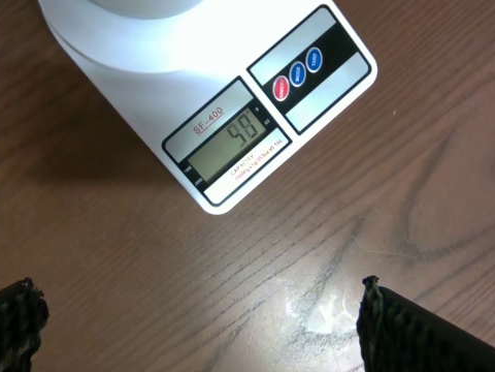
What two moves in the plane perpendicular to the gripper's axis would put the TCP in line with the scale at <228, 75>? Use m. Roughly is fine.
0.02 meters right; 0.04 meters up
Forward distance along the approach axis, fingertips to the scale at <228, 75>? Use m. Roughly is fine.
0.15 meters
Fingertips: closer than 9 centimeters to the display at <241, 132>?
no
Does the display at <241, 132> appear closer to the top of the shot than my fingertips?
yes
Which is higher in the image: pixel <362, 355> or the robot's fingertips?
the robot's fingertips
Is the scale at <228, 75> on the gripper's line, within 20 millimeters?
no
